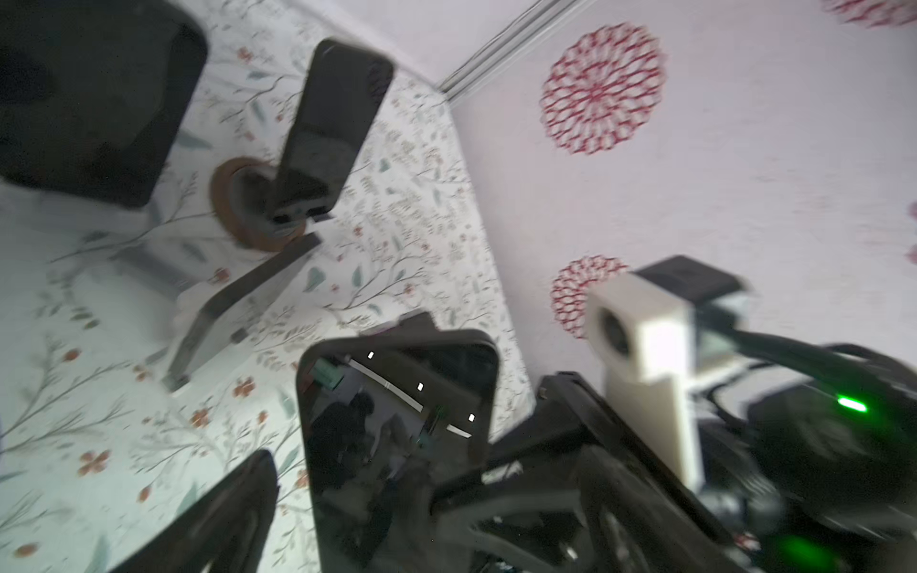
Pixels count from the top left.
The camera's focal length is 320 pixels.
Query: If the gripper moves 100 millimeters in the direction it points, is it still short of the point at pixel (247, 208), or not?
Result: Yes.
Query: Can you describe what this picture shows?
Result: A tilted view from a gripper shows several dark, glossy screen-like objects on a floral-patterned surface, beside a pale wall with red circular motifs and another mechanical arm or gripper with cables.
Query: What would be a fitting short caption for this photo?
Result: Robot gripper among glossy black devices
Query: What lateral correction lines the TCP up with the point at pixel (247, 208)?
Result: Left by 170 millimeters.
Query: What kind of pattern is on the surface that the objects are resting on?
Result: Flowers and leafy sprigs
